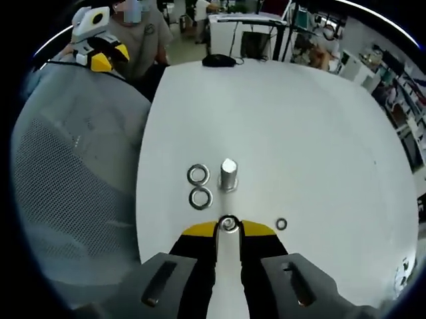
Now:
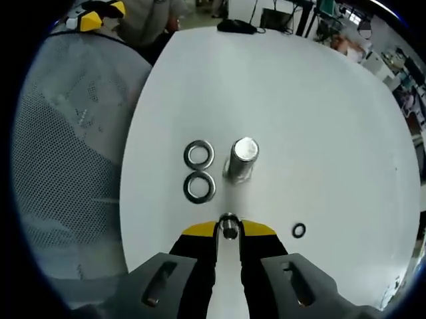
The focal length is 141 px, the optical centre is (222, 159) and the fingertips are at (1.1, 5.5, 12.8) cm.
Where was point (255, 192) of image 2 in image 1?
[243, 196]
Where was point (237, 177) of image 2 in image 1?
[228, 187]
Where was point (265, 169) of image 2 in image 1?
[248, 180]
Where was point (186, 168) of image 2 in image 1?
[190, 185]
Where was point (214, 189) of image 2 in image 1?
[212, 198]
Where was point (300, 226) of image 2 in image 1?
[282, 220]
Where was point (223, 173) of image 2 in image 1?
[217, 186]
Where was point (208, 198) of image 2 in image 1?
[208, 205]
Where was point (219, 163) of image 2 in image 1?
[214, 179]
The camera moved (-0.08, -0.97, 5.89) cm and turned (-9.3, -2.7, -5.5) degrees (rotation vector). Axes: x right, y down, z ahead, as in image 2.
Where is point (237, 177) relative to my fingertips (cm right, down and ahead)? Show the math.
Match in image 1: (228, 187)
Lens distortion: small
Corrected for the turn = (228, 187) rotated by (9.3, 2.7, 5.5) degrees = (233, 165)
Shift in y = 165 - 177 = -12 px
Pixels from centre = 165 - 159 = 6 px
Depth = (focal length * move down - pixels from centre * move ahead) / shift = (141 * (-0.97) - 6 * 5.89) / (-12) = (-136.77 - 35.34) / (-12) = -172.11 / (-12) = 14.3 cm
Right of the camera = (x - centre x) * depth / focal length = (237 - 222) * 14.3 / 141 = 1.5 cm
Down from the camera = (y - centre y) * depth / focal length = (177 - 159) * 14.3 / 141 = 1.8 cm
From the fingertips = (right, down, depth) - fingertips = (1.5, 1.8, 14.3) - (1.1, 5.5, 12.8) = (0.4, -3.7, 1.5) cm
Would the fingertips close on that exact spot? no
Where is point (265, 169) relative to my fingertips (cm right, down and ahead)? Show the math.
Match in image 1: (248, 180)
Lens distortion: too large to triangulate
Depth: about 15.8 cm
Right of the camera: about 5.0 cm
Down from the camera: about 1.2 cm
From the fingertips = (right, down, depth) - fingertips = (5.0, 1.2, 15.8) - (1.1, 5.5, 12.8) = (3.9, -4.3, 3.0) cm
Would the fingertips close on that exact spot? no
